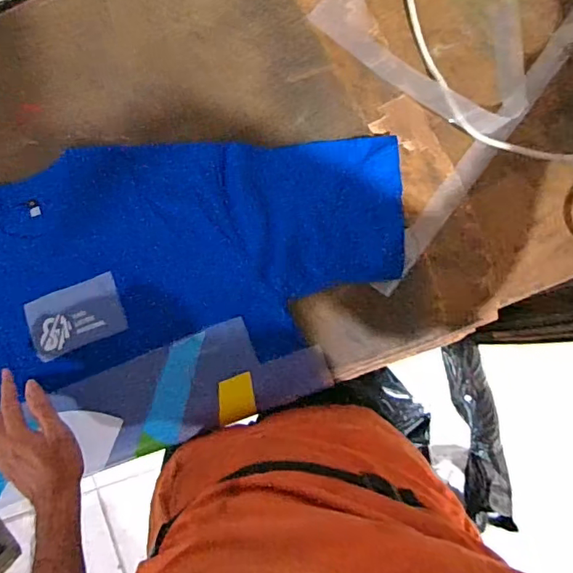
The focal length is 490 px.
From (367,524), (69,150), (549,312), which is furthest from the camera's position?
(549,312)

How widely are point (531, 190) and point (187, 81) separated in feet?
1.39

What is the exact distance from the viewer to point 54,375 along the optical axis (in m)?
0.59

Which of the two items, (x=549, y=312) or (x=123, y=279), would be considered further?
(x=549, y=312)

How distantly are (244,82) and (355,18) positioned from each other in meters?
0.16

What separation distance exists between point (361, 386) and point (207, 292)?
19.54 inches

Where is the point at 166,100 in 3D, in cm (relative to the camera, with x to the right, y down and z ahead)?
(-15.4, -23.8, 59.5)

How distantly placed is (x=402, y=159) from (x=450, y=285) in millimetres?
157

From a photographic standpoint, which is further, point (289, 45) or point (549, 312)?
point (549, 312)

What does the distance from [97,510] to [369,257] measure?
3.918ft

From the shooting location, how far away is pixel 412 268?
2.010 ft

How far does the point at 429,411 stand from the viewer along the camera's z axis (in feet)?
3.41

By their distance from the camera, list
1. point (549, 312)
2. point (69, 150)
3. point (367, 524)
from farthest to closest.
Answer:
1. point (549, 312)
2. point (69, 150)
3. point (367, 524)

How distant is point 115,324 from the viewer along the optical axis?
0.60 m

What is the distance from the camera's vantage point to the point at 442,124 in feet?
2.01

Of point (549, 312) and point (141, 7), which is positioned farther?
point (549, 312)

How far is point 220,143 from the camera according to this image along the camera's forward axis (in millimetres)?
600

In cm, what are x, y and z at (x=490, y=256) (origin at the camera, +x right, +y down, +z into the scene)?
(22.6, -3.8, 61.8)

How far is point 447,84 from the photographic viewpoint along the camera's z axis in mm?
620

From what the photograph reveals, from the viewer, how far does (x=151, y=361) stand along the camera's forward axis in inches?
23.74

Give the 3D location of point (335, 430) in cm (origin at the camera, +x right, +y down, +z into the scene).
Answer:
(4.5, 14.7, 54.6)

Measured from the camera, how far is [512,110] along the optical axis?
1.981ft

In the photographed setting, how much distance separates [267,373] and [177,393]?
0.11 meters
